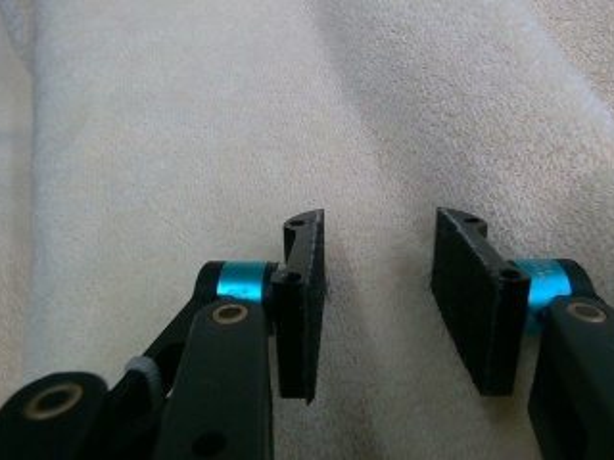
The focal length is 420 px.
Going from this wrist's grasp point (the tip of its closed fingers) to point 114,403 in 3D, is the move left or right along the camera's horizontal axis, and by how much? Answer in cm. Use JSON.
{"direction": "left", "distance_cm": 4.3}

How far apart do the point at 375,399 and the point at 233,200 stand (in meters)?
0.08

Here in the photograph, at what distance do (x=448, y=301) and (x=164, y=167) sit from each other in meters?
0.12

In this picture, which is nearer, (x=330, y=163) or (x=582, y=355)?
(x=582, y=355)

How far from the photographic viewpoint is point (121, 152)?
174mm

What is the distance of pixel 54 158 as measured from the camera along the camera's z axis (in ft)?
0.60

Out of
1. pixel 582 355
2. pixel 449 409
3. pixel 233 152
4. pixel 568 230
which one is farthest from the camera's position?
pixel 233 152

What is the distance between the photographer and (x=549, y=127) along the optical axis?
130mm

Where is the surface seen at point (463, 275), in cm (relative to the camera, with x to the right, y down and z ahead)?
(3.2, 0.9, 8.3)

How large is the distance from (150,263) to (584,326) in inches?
4.91

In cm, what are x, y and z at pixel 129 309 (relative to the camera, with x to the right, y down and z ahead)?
(-5.5, 2.5, 13.5)

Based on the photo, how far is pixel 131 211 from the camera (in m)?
0.16

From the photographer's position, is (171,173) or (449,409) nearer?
(449,409)

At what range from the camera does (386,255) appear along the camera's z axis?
0.12m

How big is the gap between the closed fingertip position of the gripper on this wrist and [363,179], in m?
0.03

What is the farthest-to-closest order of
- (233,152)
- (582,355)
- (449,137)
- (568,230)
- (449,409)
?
1. (233,152)
2. (449,137)
3. (568,230)
4. (449,409)
5. (582,355)

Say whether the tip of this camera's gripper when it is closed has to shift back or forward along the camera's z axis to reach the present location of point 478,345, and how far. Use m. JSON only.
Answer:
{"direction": "back", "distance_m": 0.036}

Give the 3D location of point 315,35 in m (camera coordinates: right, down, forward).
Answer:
(0.004, -0.083, 0.177)

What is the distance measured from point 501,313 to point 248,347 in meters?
0.04

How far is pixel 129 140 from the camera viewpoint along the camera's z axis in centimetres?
17.5

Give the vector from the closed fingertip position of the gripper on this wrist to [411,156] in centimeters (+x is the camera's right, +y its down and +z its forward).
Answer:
(1.7, -3.0, 2.2)

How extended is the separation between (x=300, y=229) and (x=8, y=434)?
0.192ft

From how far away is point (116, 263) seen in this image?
0.14 m

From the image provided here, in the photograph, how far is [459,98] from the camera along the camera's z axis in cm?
14.4

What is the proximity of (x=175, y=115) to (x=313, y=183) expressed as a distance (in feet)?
0.24

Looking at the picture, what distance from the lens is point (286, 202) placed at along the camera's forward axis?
141mm

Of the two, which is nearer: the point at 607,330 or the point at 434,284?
the point at 607,330
